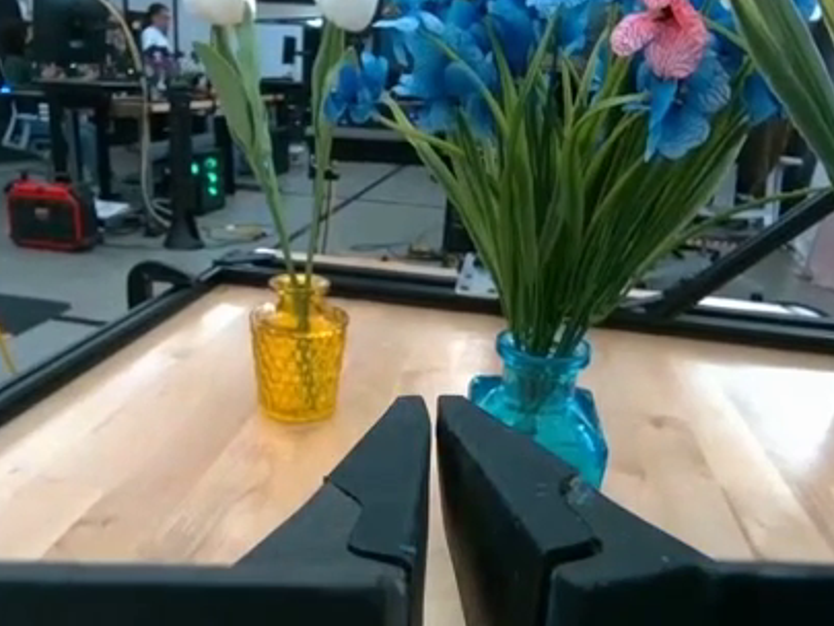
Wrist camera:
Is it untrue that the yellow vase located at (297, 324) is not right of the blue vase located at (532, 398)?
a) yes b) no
b)
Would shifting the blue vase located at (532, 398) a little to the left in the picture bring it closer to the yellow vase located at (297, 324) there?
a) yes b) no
a)
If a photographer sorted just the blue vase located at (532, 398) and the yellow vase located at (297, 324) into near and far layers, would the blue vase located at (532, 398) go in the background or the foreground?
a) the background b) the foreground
b)
